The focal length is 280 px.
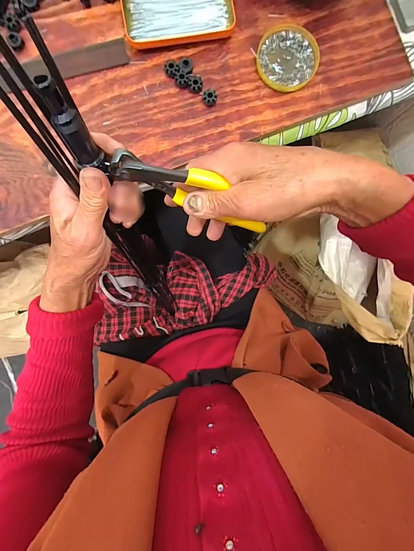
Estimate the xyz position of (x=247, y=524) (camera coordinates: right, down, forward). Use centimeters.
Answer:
(2.3, 14.1, 15.6)

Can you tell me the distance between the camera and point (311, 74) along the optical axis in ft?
1.255

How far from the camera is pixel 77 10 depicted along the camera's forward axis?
0.375m

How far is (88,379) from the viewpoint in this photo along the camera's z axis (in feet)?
1.092

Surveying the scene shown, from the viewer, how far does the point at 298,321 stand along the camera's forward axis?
1162 mm

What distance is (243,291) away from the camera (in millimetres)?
500

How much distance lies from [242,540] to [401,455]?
97 mm

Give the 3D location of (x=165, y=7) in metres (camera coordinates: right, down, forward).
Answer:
(-0.055, -0.355, 0.365)

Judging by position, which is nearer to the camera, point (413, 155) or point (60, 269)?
point (60, 269)

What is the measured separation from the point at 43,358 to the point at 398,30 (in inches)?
25.20

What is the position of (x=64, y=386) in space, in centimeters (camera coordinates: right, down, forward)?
(-15.4, 12.0, 29.8)

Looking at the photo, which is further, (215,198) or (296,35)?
(296,35)

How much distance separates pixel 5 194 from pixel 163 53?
0.937ft

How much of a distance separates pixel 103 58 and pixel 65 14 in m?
0.080

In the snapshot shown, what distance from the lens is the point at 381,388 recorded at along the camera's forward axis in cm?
90.6

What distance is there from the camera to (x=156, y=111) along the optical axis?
37.7 centimetres

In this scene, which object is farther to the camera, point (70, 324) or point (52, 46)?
point (52, 46)

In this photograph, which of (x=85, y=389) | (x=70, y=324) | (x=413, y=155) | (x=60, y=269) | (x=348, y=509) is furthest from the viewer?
(x=413, y=155)

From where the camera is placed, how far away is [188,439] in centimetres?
22.8

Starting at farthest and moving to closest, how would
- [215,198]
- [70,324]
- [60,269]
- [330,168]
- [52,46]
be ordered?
[52,46]
[70,324]
[60,269]
[215,198]
[330,168]

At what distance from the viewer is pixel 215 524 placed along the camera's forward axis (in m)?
0.160

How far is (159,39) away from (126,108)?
9.8cm

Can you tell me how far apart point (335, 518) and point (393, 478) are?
3.6cm
